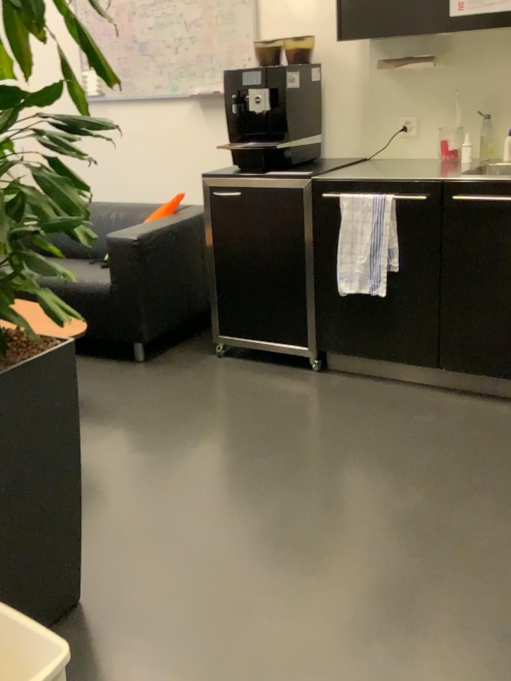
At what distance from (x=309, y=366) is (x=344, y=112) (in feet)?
4.12

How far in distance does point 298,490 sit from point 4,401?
123cm

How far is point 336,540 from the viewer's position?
247cm

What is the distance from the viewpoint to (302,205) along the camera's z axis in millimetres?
3535

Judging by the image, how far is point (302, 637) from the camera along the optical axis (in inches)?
81.2

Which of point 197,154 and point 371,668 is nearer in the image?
point 371,668

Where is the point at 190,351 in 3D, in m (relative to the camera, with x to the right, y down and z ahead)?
(-0.34, 0.06, 4.24)

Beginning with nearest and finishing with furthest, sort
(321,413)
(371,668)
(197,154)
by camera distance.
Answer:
(371,668) < (321,413) < (197,154)

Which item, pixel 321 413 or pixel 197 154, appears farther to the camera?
pixel 197 154

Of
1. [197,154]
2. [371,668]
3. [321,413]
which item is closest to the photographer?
[371,668]

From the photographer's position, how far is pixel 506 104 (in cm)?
355

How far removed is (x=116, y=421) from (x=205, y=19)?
2167 mm

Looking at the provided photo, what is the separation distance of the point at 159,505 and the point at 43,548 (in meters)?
0.69

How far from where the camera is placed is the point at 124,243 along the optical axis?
3.95 metres

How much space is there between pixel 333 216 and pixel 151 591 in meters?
1.81

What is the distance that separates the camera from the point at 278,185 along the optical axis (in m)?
3.57

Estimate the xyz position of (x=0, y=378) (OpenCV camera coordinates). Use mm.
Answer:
(-565, 85, 1804)

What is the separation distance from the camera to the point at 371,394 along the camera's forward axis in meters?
3.56

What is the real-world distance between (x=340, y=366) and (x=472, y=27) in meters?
1.51

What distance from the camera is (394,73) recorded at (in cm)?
379

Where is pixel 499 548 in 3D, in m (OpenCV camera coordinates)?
(0.69, 0.59, 2.39)

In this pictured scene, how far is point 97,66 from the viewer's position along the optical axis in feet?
5.79
